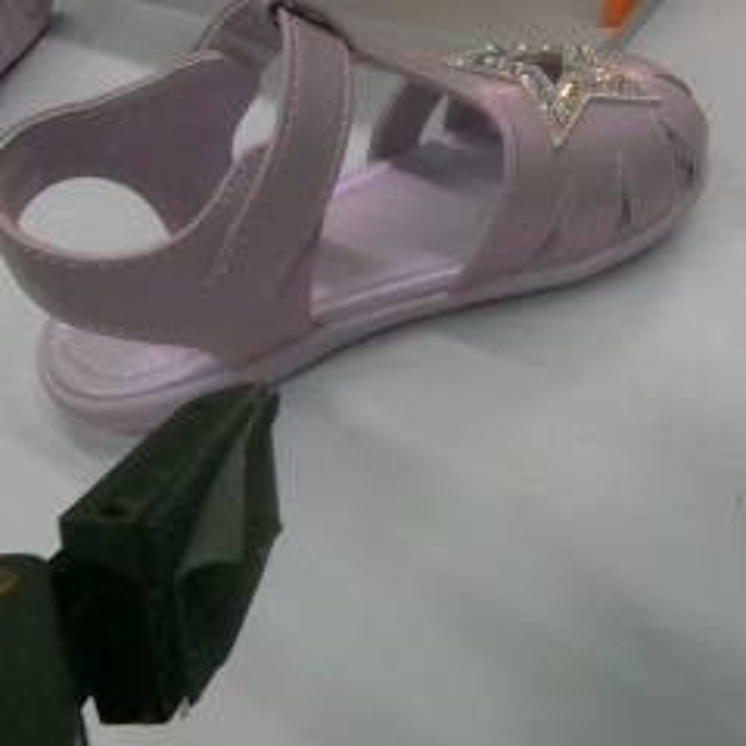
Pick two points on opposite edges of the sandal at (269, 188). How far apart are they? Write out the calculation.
Real span ≈ 15.0 cm
Opposite edges: (16, 276), (642, 60)
Span in pixels = √((642 − 16)² + (276 − 60)²) = 662 px
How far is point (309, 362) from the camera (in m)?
0.17
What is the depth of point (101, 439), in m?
0.16
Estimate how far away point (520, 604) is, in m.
0.13
